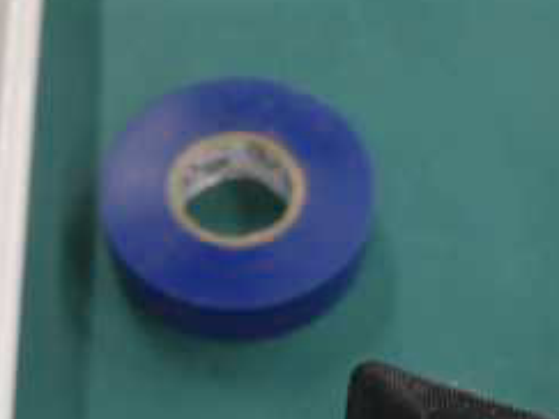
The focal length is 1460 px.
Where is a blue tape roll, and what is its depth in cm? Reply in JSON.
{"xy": [261, 284], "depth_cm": 38.6}
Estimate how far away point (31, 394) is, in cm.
39.7
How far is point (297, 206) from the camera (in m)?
0.40
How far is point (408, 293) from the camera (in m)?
0.40
